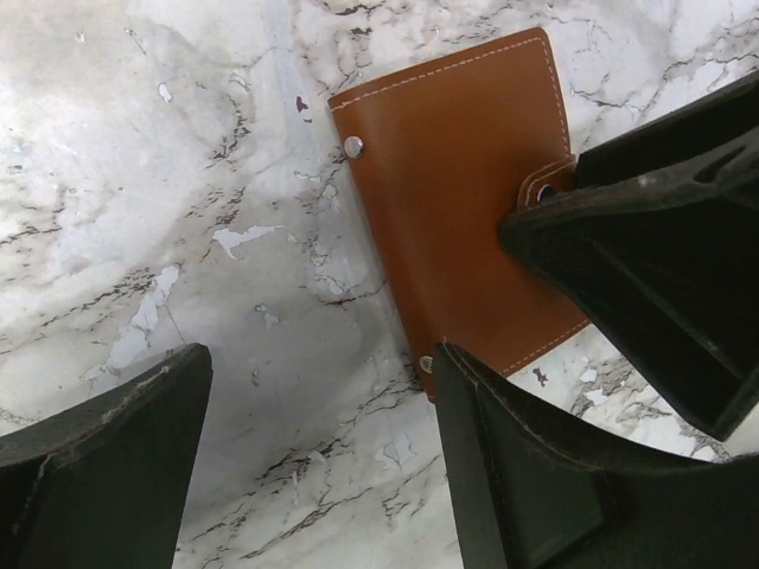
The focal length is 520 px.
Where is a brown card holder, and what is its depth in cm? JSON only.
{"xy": [455, 121], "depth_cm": 16.2}
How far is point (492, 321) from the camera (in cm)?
17.6
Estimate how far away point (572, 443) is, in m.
0.076
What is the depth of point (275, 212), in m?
0.156
